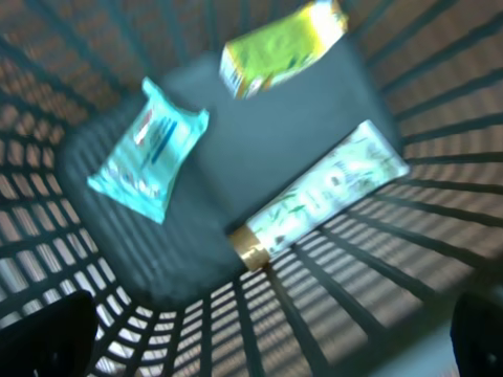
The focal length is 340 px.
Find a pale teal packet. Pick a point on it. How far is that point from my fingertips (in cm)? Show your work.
Where the fingertips would meet: at (265, 308), depth ≈ 9.5 cm
Pale teal packet: at (135, 177), depth ≈ 34.9 cm
Ahead = object depth - fingertip depth = 34.9 - 9.5 = 25.4 cm
Right of the fingertips ≈ -13.6 cm
Down from the fingertips ≈ -4.5 cm
Total distance = √(ahead² + right² + down²) = √(25.4² + (-13.6)² + (-4.5)²) = 29.2 cm
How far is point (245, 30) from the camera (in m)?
0.36
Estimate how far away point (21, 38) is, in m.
0.20
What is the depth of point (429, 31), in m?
0.30
